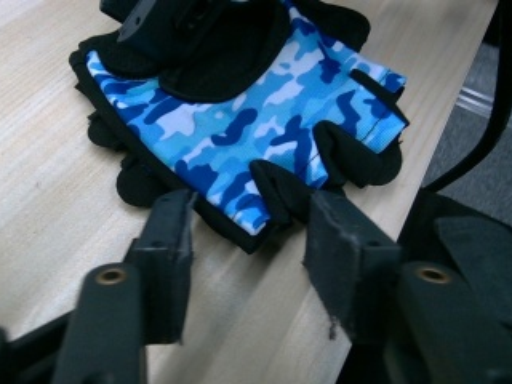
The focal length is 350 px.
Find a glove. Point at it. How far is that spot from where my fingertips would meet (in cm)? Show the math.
Where the fingertips would meet: pixel (253, 211), depth ≈ 11.2 cm
Glove: pixel (266, 122), depth ≈ 12.1 cm
Ahead = object depth - fingertip depth = 12.1 - 11.2 = 0.9 cm
Right of the fingertips ≈ 0.5 cm
Down from the fingertips ≈ -3.1 cm
Straight-line distance = √(ahead² + right² + down²) = √(0.9² + 0.5² + (-3.1)²) = 3.3 cm
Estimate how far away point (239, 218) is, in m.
0.104
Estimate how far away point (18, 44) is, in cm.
15.5
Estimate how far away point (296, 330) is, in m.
0.101
